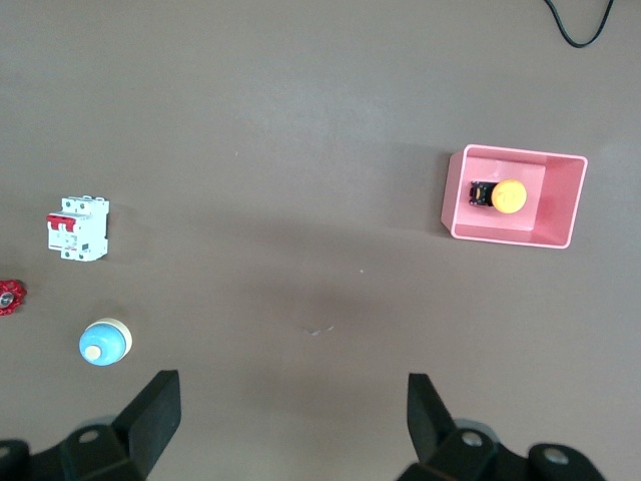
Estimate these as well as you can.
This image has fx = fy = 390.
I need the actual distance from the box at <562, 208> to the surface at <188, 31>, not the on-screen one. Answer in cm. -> It's about 51.2 centimeters.
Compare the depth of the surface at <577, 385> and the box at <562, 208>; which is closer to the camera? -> The closer one is the box at <562, 208>.
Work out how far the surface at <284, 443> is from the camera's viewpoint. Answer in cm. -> Its depth is about 58.8 centimeters.
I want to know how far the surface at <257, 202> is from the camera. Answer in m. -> 0.518 meters or so.
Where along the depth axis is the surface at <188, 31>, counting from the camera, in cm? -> Somewhere near 47.8 centimeters.
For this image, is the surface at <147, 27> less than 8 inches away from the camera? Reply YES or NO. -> NO
